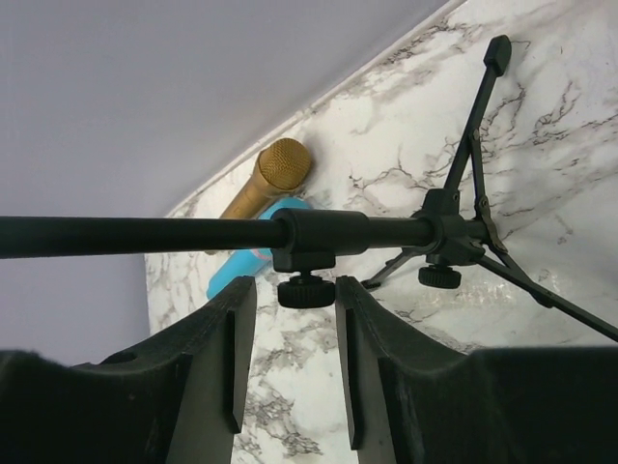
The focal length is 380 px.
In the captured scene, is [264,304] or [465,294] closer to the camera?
[465,294]

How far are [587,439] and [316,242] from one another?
0.097m

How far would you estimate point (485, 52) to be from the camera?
0.237m

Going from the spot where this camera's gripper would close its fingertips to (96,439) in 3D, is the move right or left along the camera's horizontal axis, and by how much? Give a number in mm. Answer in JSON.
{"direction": "left", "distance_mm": 20}

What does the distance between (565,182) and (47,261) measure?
879mm

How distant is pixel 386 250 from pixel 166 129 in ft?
0.880

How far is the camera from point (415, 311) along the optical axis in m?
0.279

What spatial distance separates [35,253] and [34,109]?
330 millimetres

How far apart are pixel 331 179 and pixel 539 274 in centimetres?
19.1

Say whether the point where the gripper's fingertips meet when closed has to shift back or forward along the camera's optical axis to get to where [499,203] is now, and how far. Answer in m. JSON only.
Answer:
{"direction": "forward", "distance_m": 0.081}

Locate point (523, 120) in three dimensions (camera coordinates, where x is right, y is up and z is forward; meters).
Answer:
(0.124, 0.066, 0.219)

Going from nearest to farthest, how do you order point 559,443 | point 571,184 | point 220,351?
point 559,443
point 220,351
point 571,184

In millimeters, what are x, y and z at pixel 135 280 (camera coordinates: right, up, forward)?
(-397, -106, 852)

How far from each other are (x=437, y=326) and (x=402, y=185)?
106 mm

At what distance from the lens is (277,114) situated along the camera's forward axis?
1.327 ft

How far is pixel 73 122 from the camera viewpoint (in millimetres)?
361

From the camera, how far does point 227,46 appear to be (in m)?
0.287

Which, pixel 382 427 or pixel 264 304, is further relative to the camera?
pixel 264 304

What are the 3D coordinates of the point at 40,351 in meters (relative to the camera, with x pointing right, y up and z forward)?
(-0.523, -0.226, 0.722)

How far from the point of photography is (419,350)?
74mm

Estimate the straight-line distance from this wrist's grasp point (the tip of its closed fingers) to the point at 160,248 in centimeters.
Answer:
6.2

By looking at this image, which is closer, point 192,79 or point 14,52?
point 14,52

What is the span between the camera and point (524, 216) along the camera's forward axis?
0.219 metres

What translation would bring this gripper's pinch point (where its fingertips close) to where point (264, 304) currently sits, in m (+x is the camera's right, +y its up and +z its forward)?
(-0.049, -0.062, 0.295)

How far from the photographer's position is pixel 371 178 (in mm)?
313

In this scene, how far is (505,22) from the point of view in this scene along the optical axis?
227mm

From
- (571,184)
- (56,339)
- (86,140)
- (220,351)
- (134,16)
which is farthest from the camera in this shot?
(56,339)
